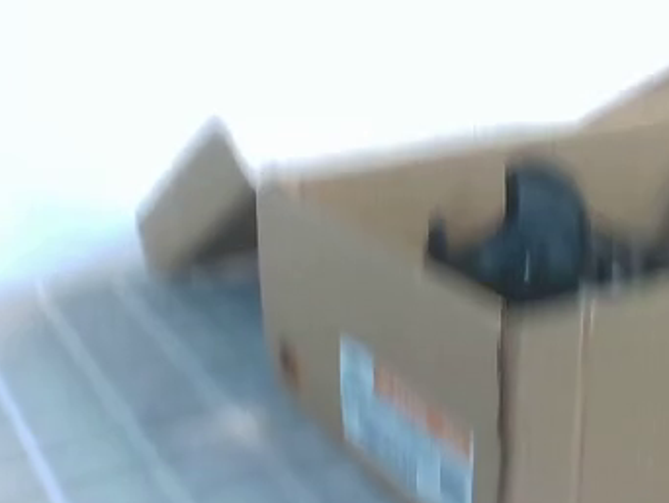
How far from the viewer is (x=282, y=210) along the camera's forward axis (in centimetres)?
56.6

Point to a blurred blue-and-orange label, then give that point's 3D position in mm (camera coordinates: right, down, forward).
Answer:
(407, 437), at (31, 79, 500)

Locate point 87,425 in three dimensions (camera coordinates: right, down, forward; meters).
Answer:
(-0.125, 0.088, 0.607)

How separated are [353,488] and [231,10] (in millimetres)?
355

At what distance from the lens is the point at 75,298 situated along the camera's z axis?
0.76 meters

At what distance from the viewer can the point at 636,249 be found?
0.63 meters

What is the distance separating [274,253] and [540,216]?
139 millimetres

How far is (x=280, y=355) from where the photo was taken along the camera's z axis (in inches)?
24.04

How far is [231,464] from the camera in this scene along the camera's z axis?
1.857 ft

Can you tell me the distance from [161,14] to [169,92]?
5.1 centimetres

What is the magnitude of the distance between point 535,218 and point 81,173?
31.4 centimetres

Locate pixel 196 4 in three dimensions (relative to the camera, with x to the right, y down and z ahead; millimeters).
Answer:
(-86, -155, 758)

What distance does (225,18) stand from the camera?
2.522ft

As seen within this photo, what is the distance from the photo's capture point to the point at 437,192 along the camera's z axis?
624mm

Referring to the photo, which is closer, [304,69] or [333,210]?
[333,210]

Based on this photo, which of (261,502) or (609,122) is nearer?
(261,502)

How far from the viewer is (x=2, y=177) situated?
75.3 cm

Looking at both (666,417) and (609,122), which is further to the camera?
(609,122)
